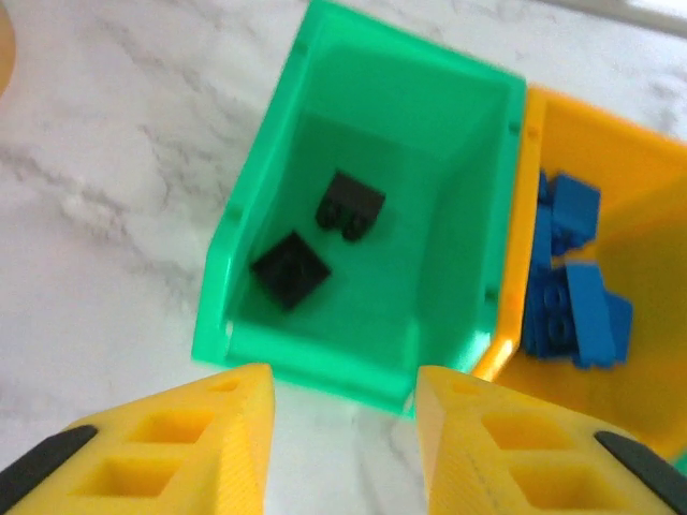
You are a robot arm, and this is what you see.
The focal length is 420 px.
Prompt: From the camera's viewpoint, is the gripper to the left of the small black plastic brick at (x=290, y=268)? Write 1 for yes and 0 for no.
Response: 0

Prompt: Is the small black plastic brick at (x=290, y=268) to the left or right of the yellow bin at (x=638, y=166) in the image?
Response: left

Prompt: in the photo, does the small black plastic brick at (x=290, y=268) have to go down or up to get to the yellow bin at (x=638, y=166)?
Response: up

Prompt: Can you tell me whether moving the gripper 6 cm forward would leave its fingertips short of the small black plastic brick at (x=290, y=268)? Write 1 for yes and 0 for no.
Response: 1

